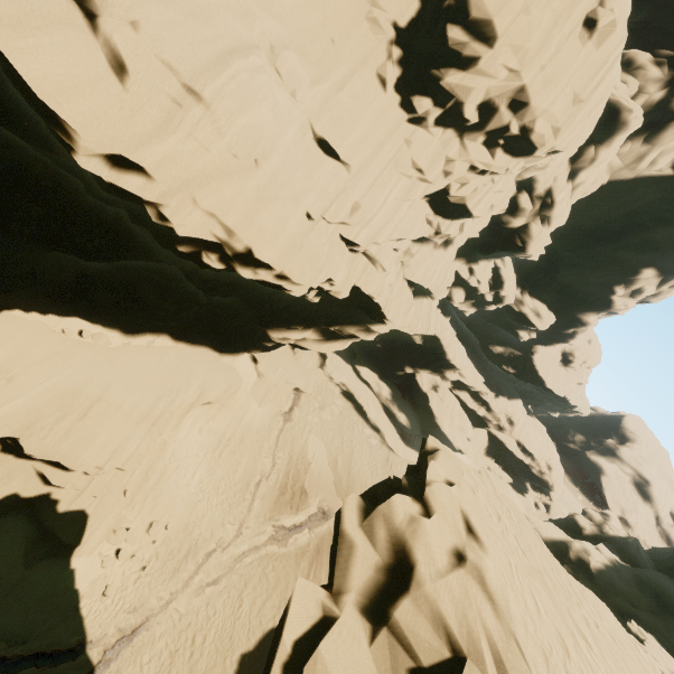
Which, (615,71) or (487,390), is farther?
(487,390)

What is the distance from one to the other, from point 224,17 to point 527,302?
41304mm

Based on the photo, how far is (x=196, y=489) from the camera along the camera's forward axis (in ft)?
74.3

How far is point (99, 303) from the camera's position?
2007 cm

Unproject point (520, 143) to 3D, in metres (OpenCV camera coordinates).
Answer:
(8.41, -8.89, 16.22)

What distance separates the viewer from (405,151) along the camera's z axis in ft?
47.7

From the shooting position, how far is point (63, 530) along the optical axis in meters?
16.4

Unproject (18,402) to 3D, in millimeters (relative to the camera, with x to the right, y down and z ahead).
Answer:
(-13600, 2776, 15455)

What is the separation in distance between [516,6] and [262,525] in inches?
1144

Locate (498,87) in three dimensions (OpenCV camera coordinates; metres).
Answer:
(6.35, -9.79, 13.82)

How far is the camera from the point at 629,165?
28.6 meters

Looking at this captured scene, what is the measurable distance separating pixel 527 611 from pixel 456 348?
1395 inches

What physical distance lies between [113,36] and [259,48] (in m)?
3.34

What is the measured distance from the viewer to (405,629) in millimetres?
5327

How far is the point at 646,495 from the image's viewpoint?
3123 inches

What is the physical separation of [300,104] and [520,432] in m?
50.3

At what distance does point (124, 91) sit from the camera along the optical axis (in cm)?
585

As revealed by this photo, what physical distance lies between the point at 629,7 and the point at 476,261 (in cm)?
1673

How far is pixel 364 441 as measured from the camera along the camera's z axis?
1335 inches

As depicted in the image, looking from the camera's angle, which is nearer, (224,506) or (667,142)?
(224,506)

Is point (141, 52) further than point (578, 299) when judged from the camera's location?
No

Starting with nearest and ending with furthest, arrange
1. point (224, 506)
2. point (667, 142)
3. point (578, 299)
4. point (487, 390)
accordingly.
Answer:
1. point (224, 506)
2. point (667, 142)
3. point (578, 299)
4. point (487, 390)

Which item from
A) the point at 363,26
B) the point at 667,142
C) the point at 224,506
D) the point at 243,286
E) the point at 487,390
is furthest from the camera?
the point at 487,390
